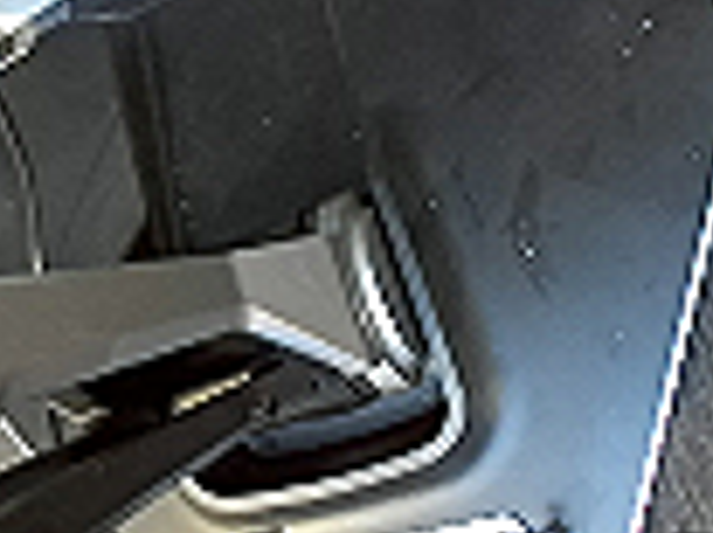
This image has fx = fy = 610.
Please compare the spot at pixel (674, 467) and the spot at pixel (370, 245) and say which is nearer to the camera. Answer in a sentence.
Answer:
Comparing the spot at pixel (674, 467) with the spot at pixel (370, 245), the nearer to the camera is the spot at pixel (370, 245).
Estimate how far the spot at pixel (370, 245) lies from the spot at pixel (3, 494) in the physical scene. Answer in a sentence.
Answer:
Measured point to point, the spot at pixel (3, 494) and the spot at pixel (370, 245) are 23.1 cm apart.
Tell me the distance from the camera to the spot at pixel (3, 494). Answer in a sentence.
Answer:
The spot at pixel (3, 494) is at a depth of 15.1 cm.
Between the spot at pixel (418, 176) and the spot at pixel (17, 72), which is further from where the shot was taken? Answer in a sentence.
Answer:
Depth comparison of the spot at pixel (17, 72) and the spot at pixel (418, 176): the farther is the spot at pixel (17, 72).
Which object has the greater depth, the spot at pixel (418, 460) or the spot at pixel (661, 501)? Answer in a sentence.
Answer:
Given the spot at pixel (418, 460) and the spot at pixel (661, 501), the farther one from the lens is the spot at pixel (661, 501).
